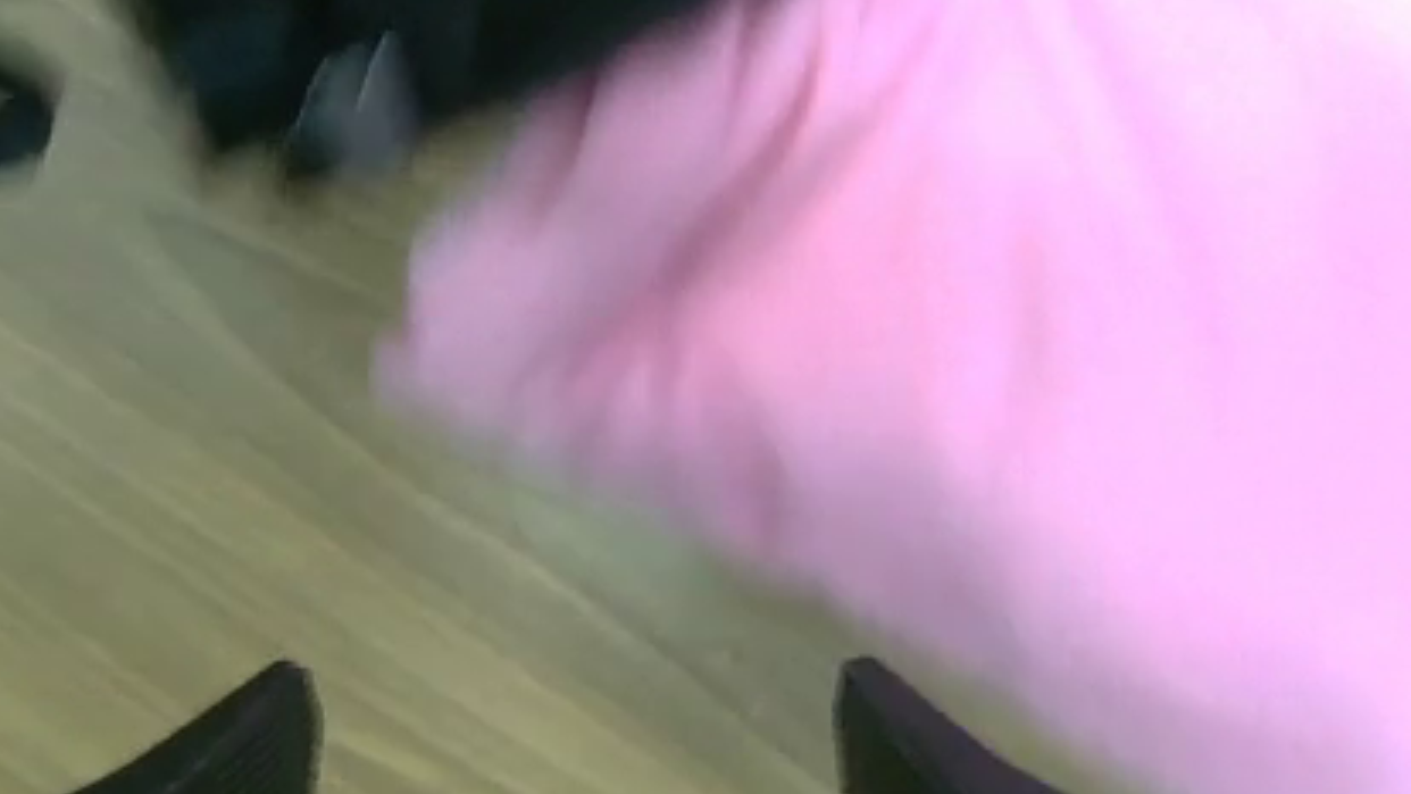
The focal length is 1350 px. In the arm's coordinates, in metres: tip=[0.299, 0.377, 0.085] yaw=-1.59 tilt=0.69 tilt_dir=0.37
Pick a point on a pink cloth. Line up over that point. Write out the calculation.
Pink cloth: pixel (1146, 270)
Where the gripper would land: (710, 550)
Error right in the image ≈ 0.058 m
Error up in the image ≈ 0.044 m
Image right, in the arm's axes = (cos(yaw), sin(yaw)) = (cos(-1.59), sin(-1.59)) = (-0.019, -1.000)
Image up, in the arm's axes = (-sin(yaw), cos(yaw)) = (1.000, -0.019)
Move = error right × image right + error up × image up = 0.058 × (-0.019, -1.000) + 0.044 × (1.000, -0.019) = (0.043, -0.059) m
New position = tip + move = (0.299, 0.377) + (0.043, -0.059) = (0.342, 0.318) m
Length of the move = √(0.043² + (-0.059)²) = 0.073 m
Lined up before moving (within 0.02 m)? 0.073 ≥ 0.02, so no
